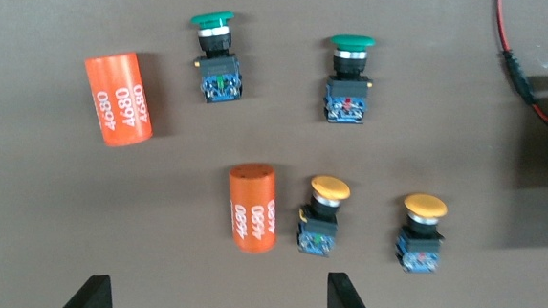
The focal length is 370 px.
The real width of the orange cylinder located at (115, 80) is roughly 0.05 m.
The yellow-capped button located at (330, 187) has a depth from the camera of 0.37 m.
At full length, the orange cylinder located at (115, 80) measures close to 0.08 m.
